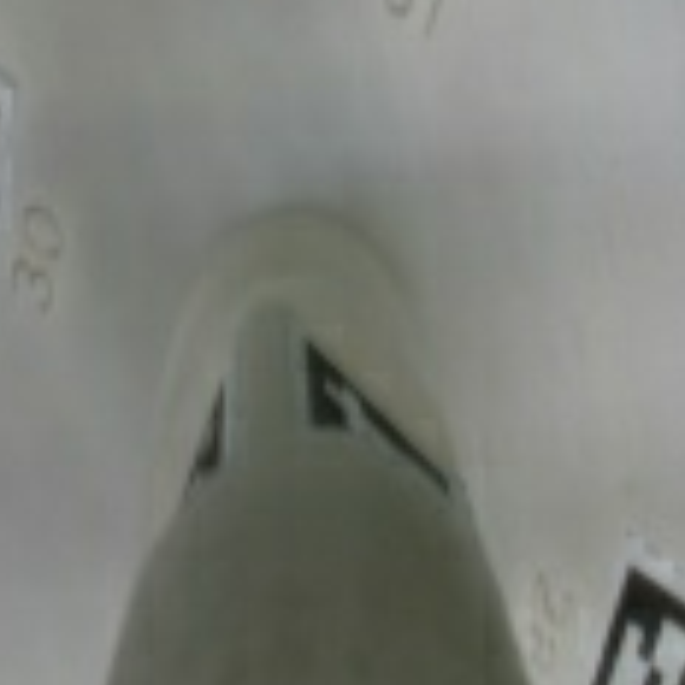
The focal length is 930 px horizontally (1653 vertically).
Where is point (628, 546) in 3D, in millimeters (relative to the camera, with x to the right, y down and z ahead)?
(44, 18, 150)

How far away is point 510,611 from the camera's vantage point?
150 mm

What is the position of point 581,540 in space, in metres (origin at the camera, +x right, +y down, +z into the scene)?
(0.037, 0.017, 0.150)

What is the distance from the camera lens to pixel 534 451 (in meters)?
0.147

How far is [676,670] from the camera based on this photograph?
0.504 ft

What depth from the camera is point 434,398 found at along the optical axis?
0.143 meters

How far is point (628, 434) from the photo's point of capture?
14.8 centimetres

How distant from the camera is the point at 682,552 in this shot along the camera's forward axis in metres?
0.151

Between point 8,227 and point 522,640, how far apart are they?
0.288 ft

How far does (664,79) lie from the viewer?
0.140 metres

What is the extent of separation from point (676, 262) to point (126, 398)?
0.083 metres

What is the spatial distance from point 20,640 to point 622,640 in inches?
3.78

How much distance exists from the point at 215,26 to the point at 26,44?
2.8 cm

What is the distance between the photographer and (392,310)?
0.141 meters

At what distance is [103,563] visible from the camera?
14.5 centimetres

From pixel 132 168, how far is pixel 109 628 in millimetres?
42

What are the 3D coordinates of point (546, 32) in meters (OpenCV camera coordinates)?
(0.029, -0.025, 0.138)
